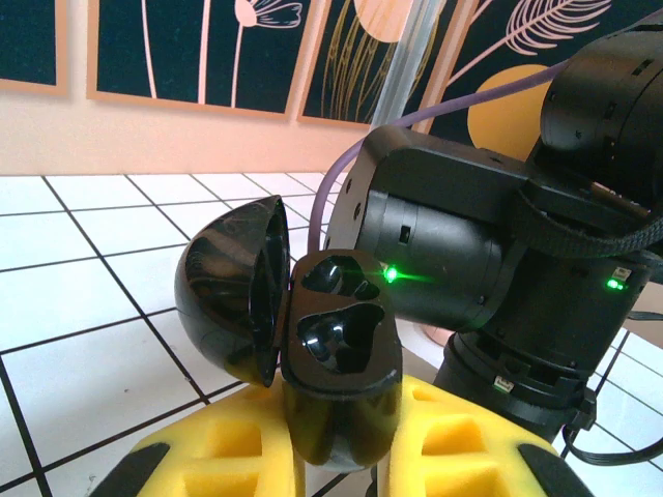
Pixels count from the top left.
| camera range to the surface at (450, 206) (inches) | 5.4 |
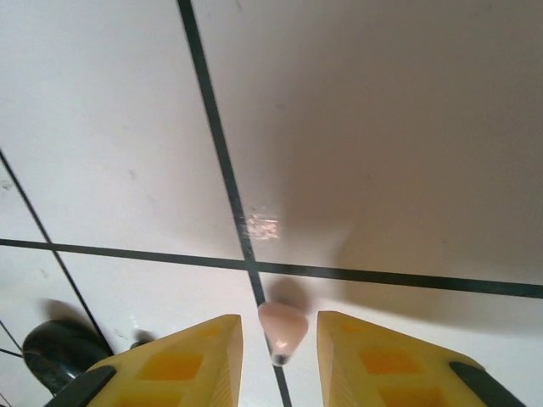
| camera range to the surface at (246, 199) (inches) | 3.7 |
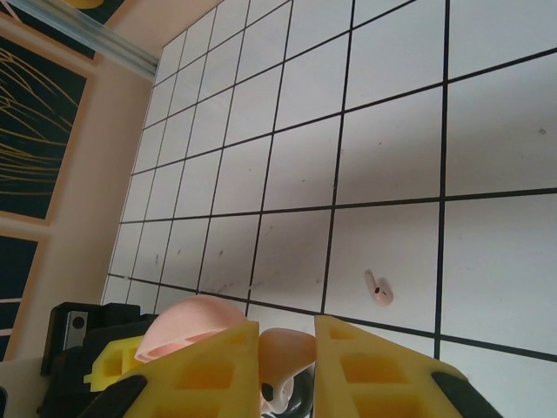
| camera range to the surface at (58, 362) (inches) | 6.2 |
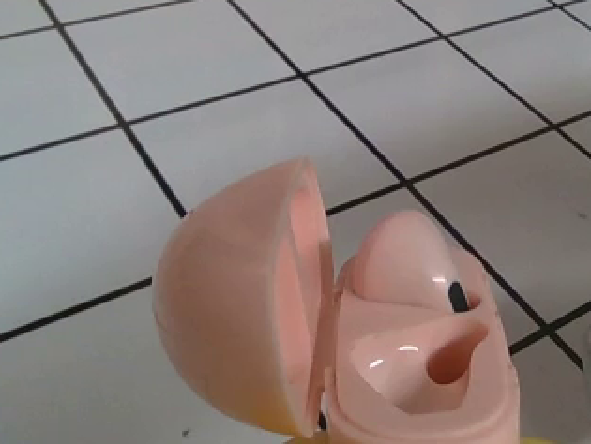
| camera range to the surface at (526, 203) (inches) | 13.6 |
